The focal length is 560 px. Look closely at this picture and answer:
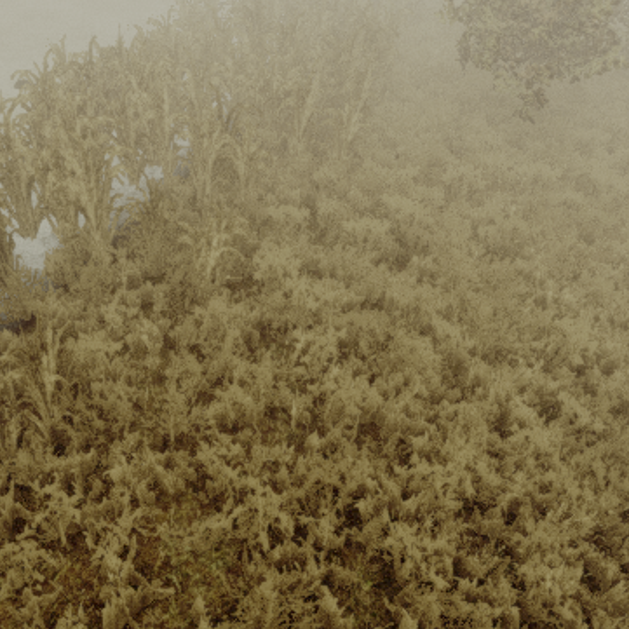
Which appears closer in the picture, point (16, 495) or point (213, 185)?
point (16, 495)

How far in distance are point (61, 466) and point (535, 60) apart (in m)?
11.4

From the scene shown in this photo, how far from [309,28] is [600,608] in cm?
1126

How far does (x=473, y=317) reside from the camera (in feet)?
21.0

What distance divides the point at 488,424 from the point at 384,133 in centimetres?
599

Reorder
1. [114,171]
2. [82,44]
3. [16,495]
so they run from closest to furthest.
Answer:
[16,495], [114,171], [82,44]

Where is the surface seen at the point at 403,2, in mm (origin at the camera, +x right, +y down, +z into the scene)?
(2504, -8917, 15399)

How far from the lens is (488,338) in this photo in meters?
6.48

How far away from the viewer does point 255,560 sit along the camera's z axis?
4590 millimetres

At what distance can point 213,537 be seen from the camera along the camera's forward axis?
4533mm

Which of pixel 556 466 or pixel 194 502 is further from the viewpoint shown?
pixel 556 466

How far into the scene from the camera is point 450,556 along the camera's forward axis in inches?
194

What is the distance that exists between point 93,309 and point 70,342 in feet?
2.59

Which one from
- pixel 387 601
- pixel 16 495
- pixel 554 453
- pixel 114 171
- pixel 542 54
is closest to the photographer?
pixel 387 601

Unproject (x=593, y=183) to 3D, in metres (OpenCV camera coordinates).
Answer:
(4.27, -2.13, 9.41)

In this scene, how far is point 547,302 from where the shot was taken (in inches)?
291

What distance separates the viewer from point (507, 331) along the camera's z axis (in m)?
6.77

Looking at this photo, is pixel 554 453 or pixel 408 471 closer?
pixel 408 471

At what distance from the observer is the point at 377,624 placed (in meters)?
4.60

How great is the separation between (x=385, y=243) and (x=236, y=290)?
220cm

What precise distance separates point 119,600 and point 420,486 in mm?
2518

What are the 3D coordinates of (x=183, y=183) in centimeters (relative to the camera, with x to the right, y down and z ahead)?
(-205, -205, 830)

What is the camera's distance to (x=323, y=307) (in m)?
6.50
